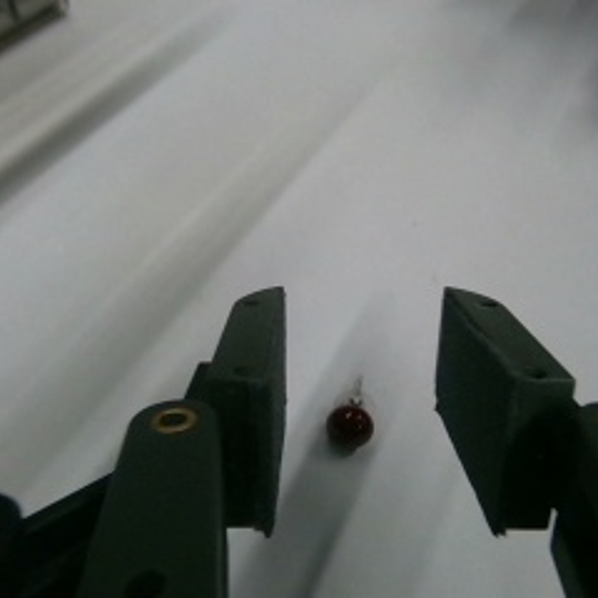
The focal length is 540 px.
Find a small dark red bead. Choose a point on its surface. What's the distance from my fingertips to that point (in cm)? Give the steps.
Where the fingertips would meet: at (362, 335), depth ≈ 11.4 cm
Small dark red bead: at (350, 427), depth ≈ 13.0 cm
Ahead = object depth − fingertip depth = 13.0 − 11.4 = 1.6 cm
Right of the fingertips ≈ -0.2 cm
Down from the fingertips ≈ 2.3 cm
Distance = √(ahead² + right² + down²) = √(1.6² + (-0.2)² + 2.3²) = 2.8 cm
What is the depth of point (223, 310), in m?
0.153
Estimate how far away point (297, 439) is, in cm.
13.5
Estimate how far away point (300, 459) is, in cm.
13.2
